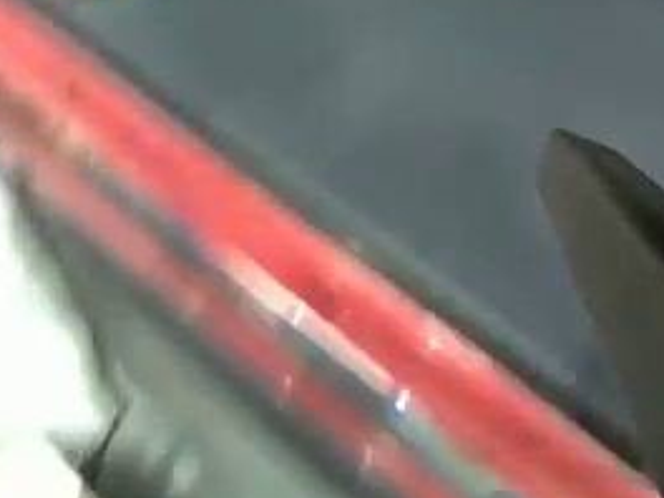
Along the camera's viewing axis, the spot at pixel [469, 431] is 27.6 centimeters out.
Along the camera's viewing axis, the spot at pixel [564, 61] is 29.9 centimeters out.
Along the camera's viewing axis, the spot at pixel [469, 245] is 27.6 centimeters out.
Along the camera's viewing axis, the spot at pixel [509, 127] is 29.2 centimeters out.
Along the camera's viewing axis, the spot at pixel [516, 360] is 26.0 centimeters out.
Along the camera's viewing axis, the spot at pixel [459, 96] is 29.7 centimeters out.
